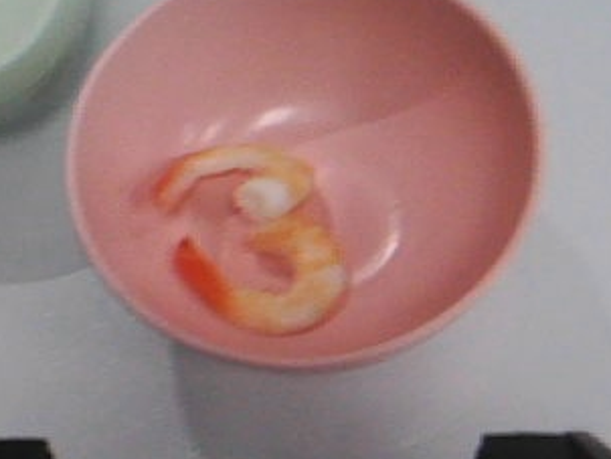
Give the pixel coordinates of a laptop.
not in view
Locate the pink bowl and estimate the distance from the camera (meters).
(450,83), 0.314 m
